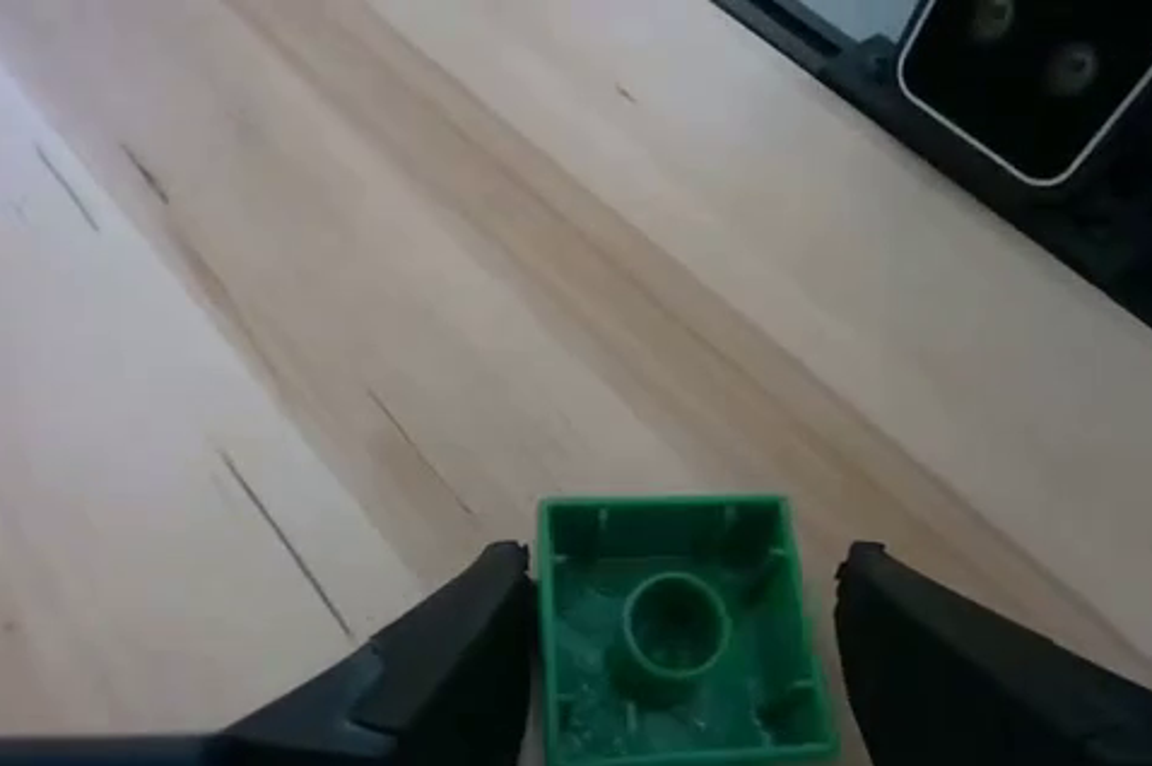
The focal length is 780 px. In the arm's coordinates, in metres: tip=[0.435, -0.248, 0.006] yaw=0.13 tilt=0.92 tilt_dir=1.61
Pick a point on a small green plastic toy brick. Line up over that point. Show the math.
Small green plastic toy brick: at (680, 632)
Where the gripper would land: (688, 577)
Error right in the picture ≈ -0.002 m
Error up in the picture ≈ -0.010 m
Picture right, in the arm's axes = (cos(yaw), sin(yaw)) = (cos(0.13), sin(0.13)) = (0.992, 0.130)
Picture up, in the arm's axes = (-sin(yaw), cos(yaw)) = (-0.130, 0.992)
Move = error right × picture right + error up × picture up = -0.002 × (0.992, 0.130) + (-0.010) × (-0.130, 0.992) = (-0.001, -0.010) m
Goal = tip + move = (0.435, -0.248) + (-0.001, -0.010) = (0.434, -0.258) m
Distance to move = √((-0.001)² + (-0.010)²) = 0.010 m
Lined up to begin with (within 0.02 m)? 0.010 < 0.02, so yes
